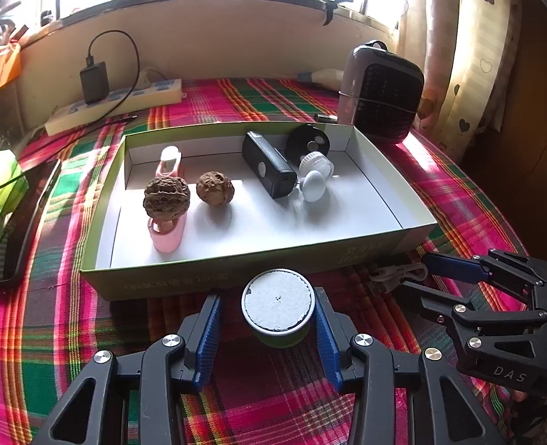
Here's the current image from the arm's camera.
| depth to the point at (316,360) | 12 cm |
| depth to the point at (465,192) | 28 cm |
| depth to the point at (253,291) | 11 cm |
